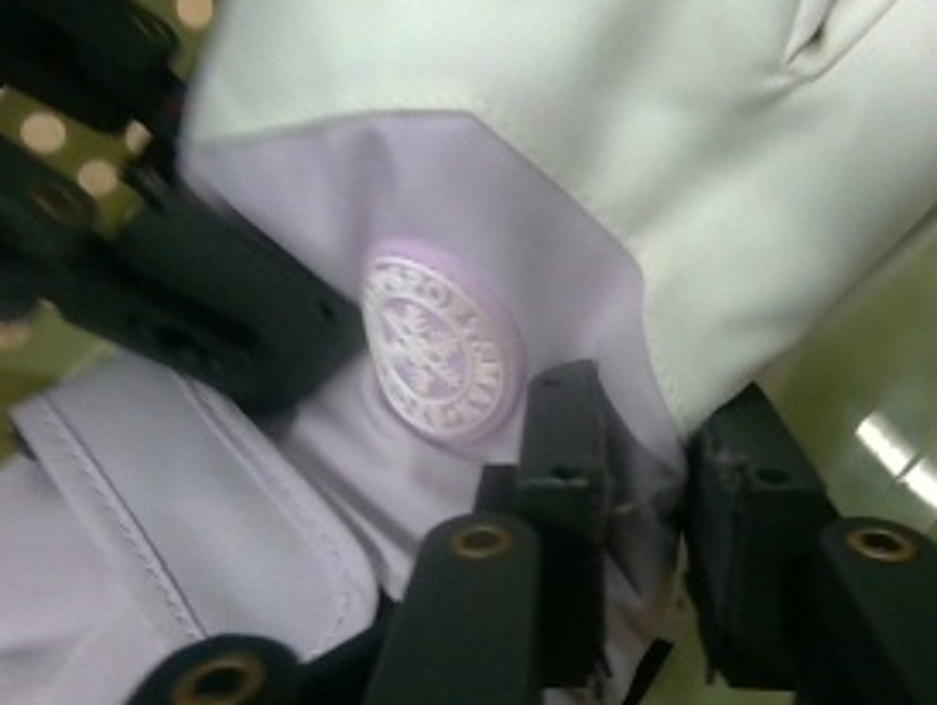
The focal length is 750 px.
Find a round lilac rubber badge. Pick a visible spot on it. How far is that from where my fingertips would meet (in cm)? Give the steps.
Where the fingertips would meet: pixel (621, 436), depth ≈ 11.2 cm
Round lilac rubber badge: pixel (439, 330), depth ≈ 9.1 cm
Forward = object depth - fingertip depth = 9.1 - 11.2 = -2.1 cm
Right of the fingertips ≈ -2.4 cm
Down from the fingertips ≈ -1.4 cm
Straight-line distance = sqrt(forward^2 + right^2 + down^2) = sqrt((-2.1)^2 + (-2.4)^2 + (-1.4)^2) = 3.5 cm
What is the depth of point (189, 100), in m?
0.110
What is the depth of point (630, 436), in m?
0.091
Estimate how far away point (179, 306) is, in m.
0.089
